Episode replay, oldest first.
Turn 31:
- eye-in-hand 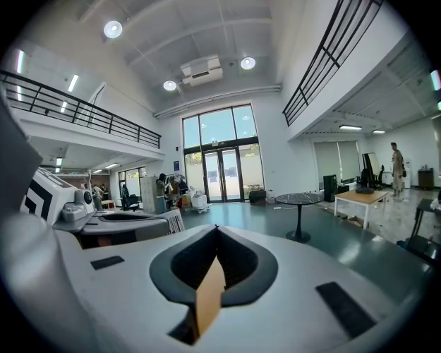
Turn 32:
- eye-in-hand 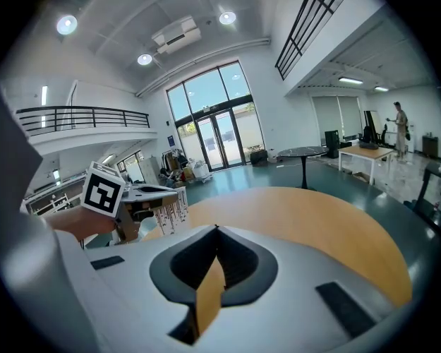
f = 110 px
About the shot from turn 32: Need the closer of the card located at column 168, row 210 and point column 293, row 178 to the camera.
card located at column 168, row 210
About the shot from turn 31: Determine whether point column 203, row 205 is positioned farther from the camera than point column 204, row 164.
No.
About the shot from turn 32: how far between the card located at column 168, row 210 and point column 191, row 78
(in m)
5.11
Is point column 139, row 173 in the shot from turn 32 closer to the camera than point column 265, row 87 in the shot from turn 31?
No.
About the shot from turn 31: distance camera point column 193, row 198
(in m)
3.35
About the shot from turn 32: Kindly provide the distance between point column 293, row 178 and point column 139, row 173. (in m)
6.89
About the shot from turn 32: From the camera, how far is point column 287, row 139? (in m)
3.27
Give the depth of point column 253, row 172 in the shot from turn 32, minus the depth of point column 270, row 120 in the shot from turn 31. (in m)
-0.55
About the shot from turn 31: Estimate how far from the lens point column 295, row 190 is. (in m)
3.48
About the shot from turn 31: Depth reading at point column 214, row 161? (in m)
4.32
